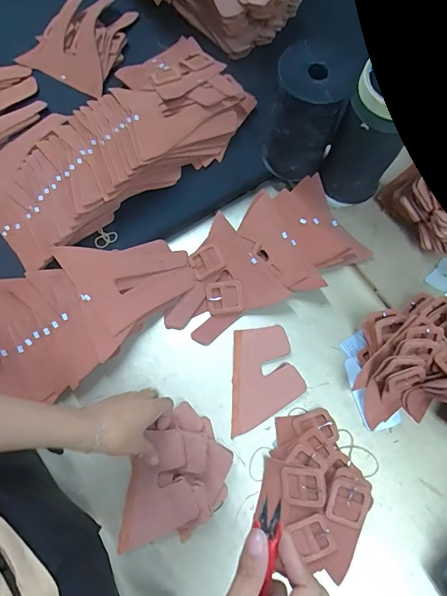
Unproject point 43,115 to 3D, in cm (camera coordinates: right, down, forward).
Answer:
(-30.0, -30.5, 66.9)

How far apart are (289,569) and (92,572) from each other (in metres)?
0.194

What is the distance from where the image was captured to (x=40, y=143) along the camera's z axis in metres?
0.623

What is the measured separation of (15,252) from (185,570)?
18.93 inches

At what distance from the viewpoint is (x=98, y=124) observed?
0.607 metres

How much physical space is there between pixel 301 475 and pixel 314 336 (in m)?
0.190

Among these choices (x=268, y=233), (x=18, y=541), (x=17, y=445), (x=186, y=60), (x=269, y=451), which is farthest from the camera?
(x=186, y=60)

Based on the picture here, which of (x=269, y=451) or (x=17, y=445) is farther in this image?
(x=269, y=451)

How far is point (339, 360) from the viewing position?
1.890ft

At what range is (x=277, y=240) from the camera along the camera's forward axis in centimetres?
59.8

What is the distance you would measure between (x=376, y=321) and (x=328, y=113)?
0.277 meters

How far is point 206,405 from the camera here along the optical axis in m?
0.559

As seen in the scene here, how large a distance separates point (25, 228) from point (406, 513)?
65.2 centimetres

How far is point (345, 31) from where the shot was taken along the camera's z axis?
0.856m

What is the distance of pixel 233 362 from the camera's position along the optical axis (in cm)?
57.4

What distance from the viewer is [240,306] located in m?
0.583

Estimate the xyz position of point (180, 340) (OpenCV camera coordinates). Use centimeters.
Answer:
(-6.3, 6.3, 58.7)

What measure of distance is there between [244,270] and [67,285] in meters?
0.249

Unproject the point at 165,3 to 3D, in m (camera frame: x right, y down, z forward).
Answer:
(-0.104, -0.532, 0.724)

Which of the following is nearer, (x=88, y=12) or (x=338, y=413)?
(x=338, y=413)

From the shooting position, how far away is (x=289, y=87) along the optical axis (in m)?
0.491

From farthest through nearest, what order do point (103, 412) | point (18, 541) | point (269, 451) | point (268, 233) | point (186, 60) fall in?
1. point (186, 60)
2. point (268, 233)
3. point (269, 451)
4. point (103, 412)
5. point (18, 541)

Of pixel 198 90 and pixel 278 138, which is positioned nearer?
pixel 278 138
